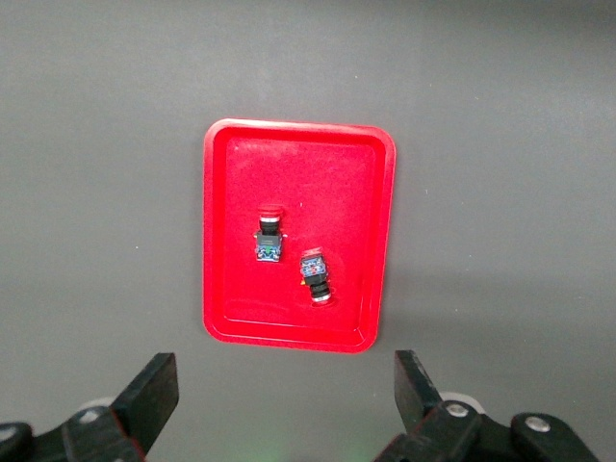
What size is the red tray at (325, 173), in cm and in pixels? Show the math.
Actual size ≈ 33.3 cm
Edge pixels: (287, 346), (301, 124)
Size in the image = sqrt((301 - 287)^2 + (346 - 124)^2) = 222 px
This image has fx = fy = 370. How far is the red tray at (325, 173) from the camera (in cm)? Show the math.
Distance from the camera = focal length * actual size / size in the image = 370 * 33.3 / 222 = 55.5 cm
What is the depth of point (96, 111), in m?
0.547
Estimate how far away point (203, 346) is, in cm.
61.2
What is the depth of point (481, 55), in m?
0.498
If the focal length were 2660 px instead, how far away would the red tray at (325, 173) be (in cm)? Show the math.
Distance from the camera = focal length * actual size / size in the image = 2660 * 33.3 / 222 = 399.0 cm
